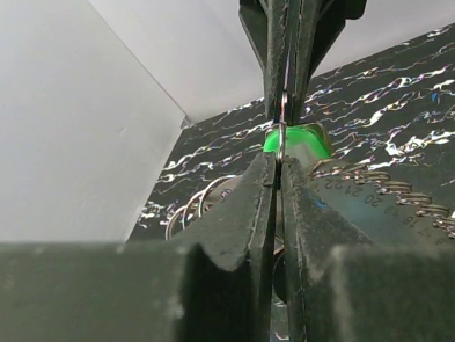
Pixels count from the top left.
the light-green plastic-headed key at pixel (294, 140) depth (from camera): 160 millimetres
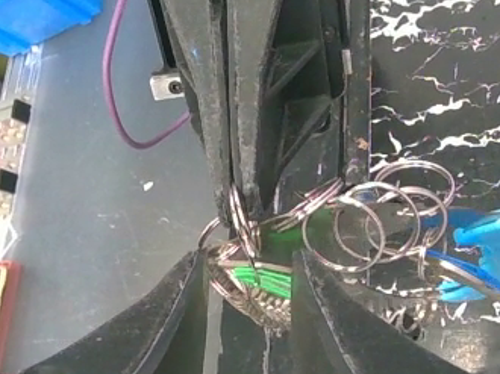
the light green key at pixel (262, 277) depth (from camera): 163 millimetres
